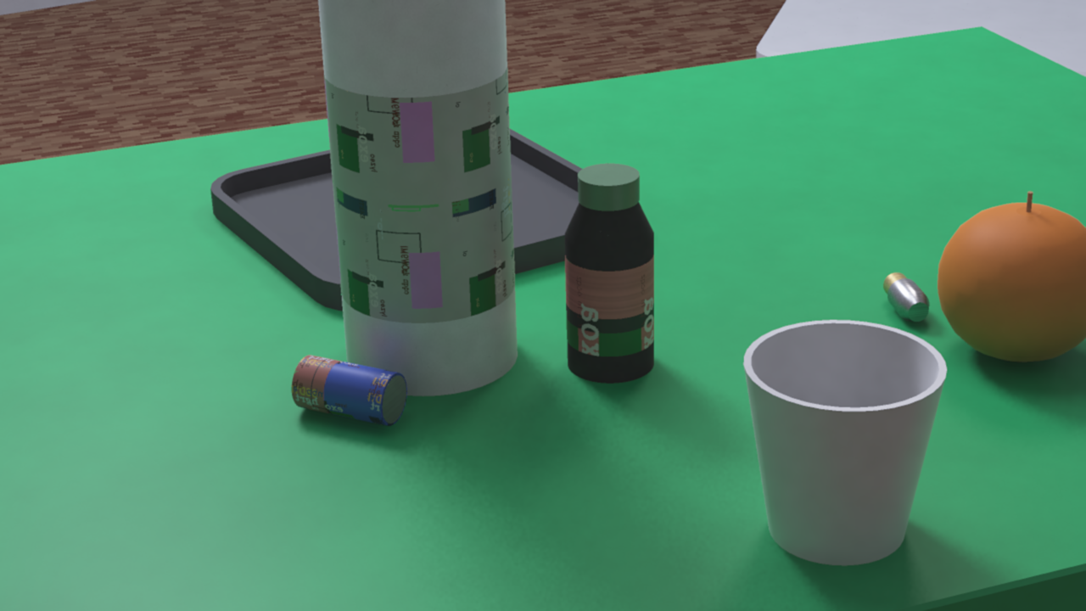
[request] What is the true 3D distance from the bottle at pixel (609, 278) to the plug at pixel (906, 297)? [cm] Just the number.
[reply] 17.4
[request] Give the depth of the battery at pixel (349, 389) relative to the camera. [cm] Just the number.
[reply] 88.3
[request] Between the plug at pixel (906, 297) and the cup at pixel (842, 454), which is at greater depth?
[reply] plug
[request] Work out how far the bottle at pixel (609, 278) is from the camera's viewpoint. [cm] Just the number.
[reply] 90.1
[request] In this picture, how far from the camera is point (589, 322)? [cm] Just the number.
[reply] 91.4
